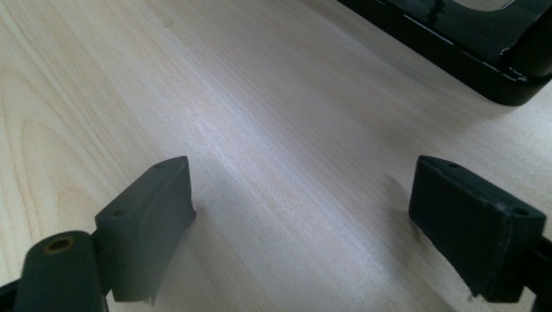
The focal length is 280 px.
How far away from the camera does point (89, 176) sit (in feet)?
0.36

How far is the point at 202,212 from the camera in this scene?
103 millimetres

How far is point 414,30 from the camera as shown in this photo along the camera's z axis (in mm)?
135

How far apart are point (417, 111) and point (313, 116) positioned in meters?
0.05

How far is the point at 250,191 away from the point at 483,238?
0.07 m

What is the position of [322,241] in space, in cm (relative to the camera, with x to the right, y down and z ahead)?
(1.6, 3.0, 9.7)

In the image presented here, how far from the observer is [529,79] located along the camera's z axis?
115 millimetres

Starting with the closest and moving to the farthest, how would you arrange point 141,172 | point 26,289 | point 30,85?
point 26,289, point 141,172, point 30,85

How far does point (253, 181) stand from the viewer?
0.357 feet

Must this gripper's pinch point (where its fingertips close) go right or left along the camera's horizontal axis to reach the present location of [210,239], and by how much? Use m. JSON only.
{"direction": "left", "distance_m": 0.032}

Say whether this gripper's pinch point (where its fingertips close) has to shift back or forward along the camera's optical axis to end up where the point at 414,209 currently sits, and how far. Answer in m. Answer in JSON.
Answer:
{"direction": "back", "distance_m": 0.020}

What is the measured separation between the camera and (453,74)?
13.1 centimetres

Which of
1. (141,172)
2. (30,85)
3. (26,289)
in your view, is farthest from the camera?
(30,85)

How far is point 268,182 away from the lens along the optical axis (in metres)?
0.11

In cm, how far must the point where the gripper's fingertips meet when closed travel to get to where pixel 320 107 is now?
3.3

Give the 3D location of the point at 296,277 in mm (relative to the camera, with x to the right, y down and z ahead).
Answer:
(7, 40, 92)

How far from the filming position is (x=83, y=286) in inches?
1.85

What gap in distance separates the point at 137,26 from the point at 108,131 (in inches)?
2.74

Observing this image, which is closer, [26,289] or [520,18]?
[26,289]

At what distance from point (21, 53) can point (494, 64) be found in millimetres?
226

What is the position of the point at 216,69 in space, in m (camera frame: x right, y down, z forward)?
(-0.029, -0.042, 0.138)

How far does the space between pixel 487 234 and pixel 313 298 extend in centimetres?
5.2

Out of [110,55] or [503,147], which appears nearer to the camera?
[503,147]

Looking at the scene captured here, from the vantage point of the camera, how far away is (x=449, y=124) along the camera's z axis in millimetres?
120

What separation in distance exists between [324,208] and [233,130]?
0.05 metres

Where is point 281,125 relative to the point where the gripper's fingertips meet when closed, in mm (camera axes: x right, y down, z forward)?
(-6, -19, 9)

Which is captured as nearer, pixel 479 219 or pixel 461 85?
pixel 479 219
